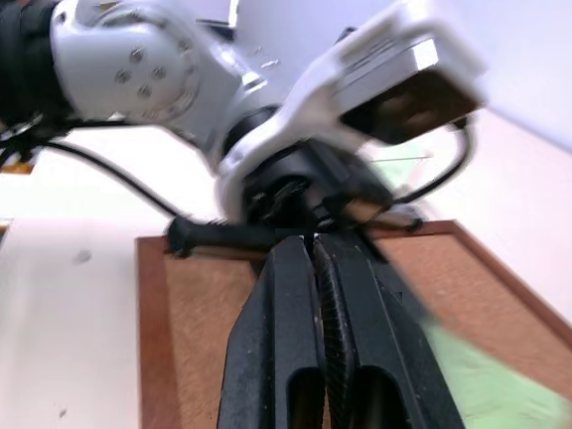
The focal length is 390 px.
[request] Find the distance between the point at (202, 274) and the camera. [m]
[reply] 0.254 metres
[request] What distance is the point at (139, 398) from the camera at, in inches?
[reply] 7.1 inches
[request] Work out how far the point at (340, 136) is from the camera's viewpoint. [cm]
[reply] 15.6 centimetres
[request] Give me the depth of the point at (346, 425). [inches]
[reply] 2.5 inches
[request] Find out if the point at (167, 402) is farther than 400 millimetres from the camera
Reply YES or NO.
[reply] NO
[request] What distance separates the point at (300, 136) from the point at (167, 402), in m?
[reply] 0.137 metres
